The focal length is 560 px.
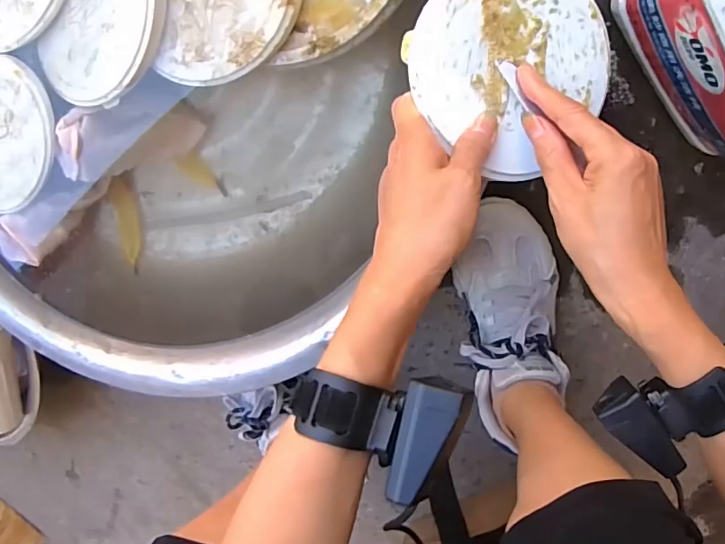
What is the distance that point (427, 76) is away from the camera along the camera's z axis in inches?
12.53

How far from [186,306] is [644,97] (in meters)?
0.52

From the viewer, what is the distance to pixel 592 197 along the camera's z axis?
278mm

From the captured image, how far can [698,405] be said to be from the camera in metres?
0.26

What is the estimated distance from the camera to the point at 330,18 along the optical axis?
363 millimetres

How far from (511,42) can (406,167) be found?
0.11 meters

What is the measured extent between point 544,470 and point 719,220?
358 mm

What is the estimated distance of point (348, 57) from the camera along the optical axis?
450 millimetres

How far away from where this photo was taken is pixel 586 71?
33.6 cm

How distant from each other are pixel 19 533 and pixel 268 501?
2.795ft

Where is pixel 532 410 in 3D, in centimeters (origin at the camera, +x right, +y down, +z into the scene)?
(13.1, 10.7, 40.6)

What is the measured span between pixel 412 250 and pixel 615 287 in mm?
113

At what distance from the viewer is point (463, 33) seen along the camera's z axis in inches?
12.25

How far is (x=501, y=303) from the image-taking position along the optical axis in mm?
476

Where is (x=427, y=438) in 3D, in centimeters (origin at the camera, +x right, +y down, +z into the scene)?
(3.3, 8.6, 27.8)

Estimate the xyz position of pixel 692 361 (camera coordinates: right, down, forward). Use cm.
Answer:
(17.7, 4.6, 25.7)

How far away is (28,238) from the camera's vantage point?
450 mm
